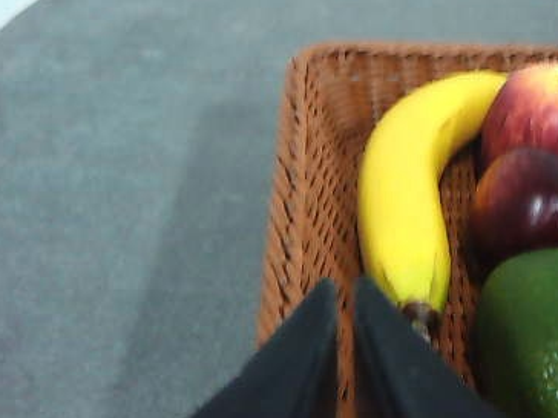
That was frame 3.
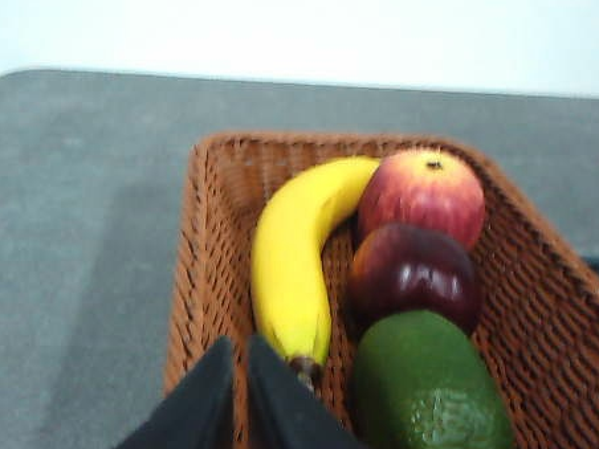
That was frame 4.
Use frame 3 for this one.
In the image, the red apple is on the right.
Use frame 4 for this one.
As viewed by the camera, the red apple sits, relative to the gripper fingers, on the right.
